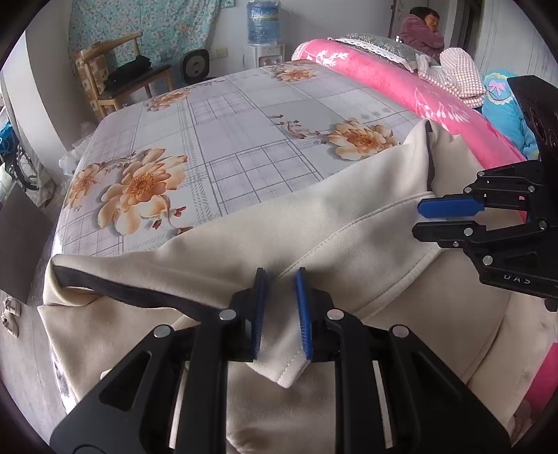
The wooden chair seen at column 137, row 83 lies at roughly 0.748 metres from the camera.
The large cream garment seen at column 296, row 223 has a depth from the camera of 0.134 metres.
Taking depth into account, the wooden chair seen at column 137, row 83 and the pink blanket seen at column 400, row 94 are 1.166 metres apart.
Between the large cream garment seen at column 296, row 223 and the bed sheet seen at column 227, row 132, the distance is 0.183 metres.
The actual distance between point column 389, row 326 and point column 427, row 279 is close to 0.050 metres.
In this image, the depth of the bed sheet seen at column 227, row 132 is roughly 0.252 metres.
